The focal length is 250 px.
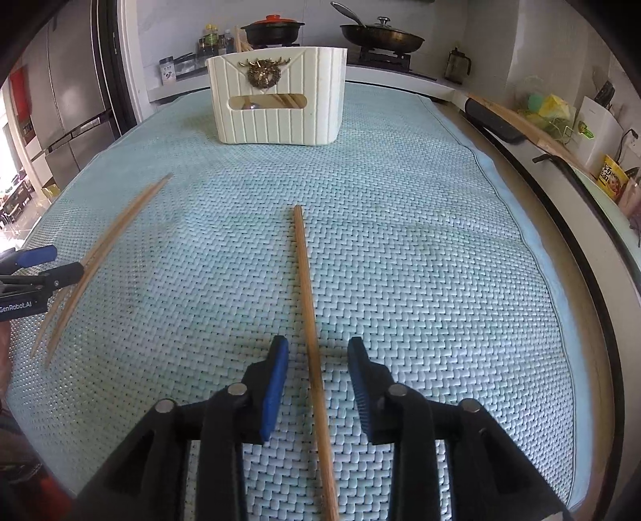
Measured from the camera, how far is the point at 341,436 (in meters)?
0.101

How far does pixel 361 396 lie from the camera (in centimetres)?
8.4

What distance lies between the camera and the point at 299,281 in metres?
0.154

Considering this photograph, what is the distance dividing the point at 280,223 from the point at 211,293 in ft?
0.246

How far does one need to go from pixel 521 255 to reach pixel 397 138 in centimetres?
21.9

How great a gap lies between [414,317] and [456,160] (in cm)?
26.7

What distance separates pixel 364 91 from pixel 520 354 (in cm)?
63.2

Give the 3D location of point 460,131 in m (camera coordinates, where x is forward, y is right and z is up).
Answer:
(0.367, 0.288, 0.291)

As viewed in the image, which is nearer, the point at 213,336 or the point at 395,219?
the point at 213,336

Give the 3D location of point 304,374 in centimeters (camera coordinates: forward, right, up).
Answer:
(12.0, -0.6, -5.0)

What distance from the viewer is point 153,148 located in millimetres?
295

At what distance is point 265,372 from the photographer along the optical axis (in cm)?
8.8

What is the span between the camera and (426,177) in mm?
238

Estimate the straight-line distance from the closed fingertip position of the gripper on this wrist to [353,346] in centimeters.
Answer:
2.7

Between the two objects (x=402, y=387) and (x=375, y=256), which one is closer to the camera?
(x=402, y=387)

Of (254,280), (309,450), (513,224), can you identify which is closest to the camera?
(309,450)

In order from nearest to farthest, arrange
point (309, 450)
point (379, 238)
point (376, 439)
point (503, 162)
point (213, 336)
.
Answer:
1. point (376, 439)
2. point (309, 450)
3. point (213, 336)
4. point (379, 238)
5. point (503, 162)

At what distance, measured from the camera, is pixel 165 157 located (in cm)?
26.7

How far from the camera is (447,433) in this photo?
6.2 cm

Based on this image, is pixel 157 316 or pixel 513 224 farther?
pixel 513 224

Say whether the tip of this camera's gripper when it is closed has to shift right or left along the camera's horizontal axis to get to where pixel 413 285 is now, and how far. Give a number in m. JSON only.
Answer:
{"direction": "right", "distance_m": 0.062}

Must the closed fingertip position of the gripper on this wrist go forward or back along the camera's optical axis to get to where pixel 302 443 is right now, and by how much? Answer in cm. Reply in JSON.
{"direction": "back", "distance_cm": 3.1}

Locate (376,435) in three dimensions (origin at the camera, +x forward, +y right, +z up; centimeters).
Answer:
(6.4, 1.9, -4.9)

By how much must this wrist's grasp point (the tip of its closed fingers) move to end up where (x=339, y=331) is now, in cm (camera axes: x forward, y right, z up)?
(0.5, 1.2, 0.7)

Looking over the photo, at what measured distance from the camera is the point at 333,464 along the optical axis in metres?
0.092

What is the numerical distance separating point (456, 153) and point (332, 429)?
0.363 metres

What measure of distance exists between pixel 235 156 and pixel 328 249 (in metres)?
0.173
